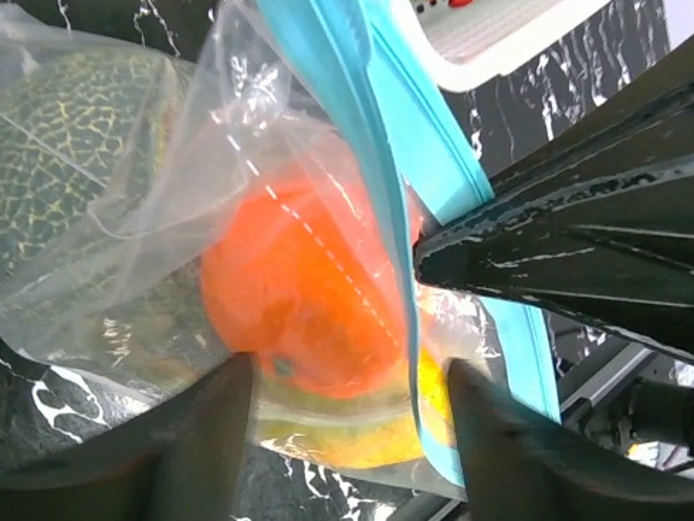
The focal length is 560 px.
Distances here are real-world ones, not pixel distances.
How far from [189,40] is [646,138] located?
0.925ft

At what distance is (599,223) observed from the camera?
0.107 metres

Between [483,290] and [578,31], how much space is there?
20.47 inches

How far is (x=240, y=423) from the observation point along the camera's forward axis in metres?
0.130

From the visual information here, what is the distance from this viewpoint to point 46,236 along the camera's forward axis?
0.180 metres

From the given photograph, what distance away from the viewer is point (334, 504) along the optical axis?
364 mm

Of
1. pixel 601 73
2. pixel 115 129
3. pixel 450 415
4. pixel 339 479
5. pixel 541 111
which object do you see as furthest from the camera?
pixel 601 73

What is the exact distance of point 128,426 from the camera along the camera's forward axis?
0.092 metres

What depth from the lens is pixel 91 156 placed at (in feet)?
0.597

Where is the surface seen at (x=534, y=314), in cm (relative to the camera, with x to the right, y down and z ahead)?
(4.8, 1.4, 13.9)

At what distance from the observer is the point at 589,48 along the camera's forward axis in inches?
22.10

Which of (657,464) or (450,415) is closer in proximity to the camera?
(450,415)

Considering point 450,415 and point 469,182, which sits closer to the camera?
point 469,182

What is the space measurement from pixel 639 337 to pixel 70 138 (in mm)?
176

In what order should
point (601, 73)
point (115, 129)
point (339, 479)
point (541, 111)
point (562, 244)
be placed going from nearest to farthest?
point (562, 244), point (115, 129), point (339, 479), point (541, 111), point (601, 73)

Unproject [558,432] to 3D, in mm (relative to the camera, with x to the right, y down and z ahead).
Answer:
(36, 29, 90)

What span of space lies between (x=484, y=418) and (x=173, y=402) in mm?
58

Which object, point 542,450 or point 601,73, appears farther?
point 601,73

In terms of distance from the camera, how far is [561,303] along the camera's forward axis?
0.123m

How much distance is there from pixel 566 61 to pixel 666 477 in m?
0.544

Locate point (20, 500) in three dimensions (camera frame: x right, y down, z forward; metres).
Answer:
(-0.028, 0.020, 0.046)

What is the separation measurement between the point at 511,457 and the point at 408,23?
0.780 ft

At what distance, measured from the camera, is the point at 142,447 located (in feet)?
0.263
